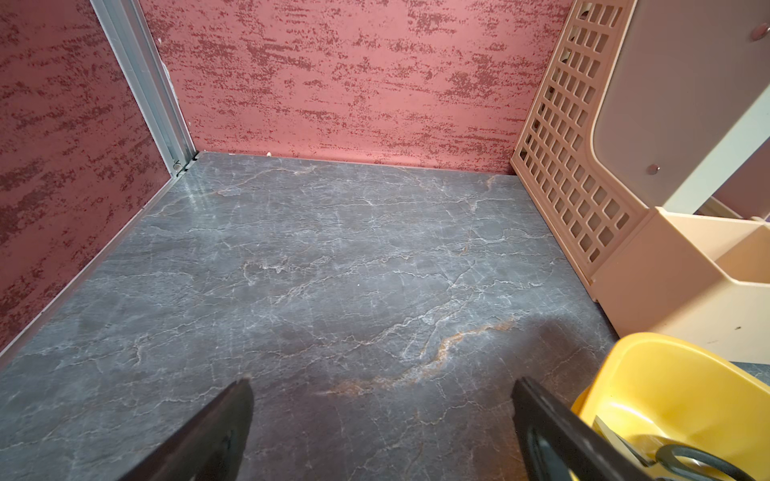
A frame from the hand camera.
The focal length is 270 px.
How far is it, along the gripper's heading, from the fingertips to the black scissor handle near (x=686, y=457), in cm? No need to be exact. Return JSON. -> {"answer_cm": 3}
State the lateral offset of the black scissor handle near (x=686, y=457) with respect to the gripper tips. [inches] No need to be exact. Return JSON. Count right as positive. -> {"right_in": 7}
